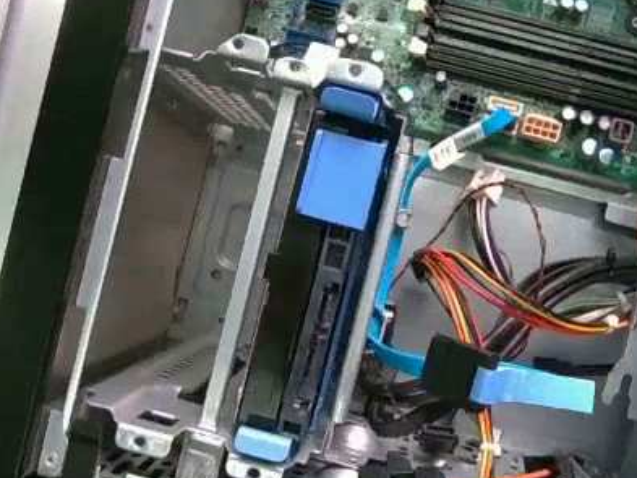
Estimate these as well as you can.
**Question:** Could you estimate how far the surface at 404,13 is from the camera? I need it in mm.
**Answer:** About 330 mm from the camera.

**Question:** Looking at this photo, is the surface at 337,264 or the surface at 566,417 farther from where the picture was taken?
**Answer:** The surface at 566,417 lies farther out.

**Question:** which of the surface at 461,268 and the surface at 307,428 does the camera see from farther away
**Answer:** The farther one is the surface at 461,268.

**Question:** For the log: distance between the surface at 307,428 and the surface at 456,313? I need it in mm.
**Answer:** Roughly 101 mm in a straight line.

**Question:** Is the surface at 456,313 set back farther from the camera than the surface at 68,347? Answer yes or no.
**Answer:** yes

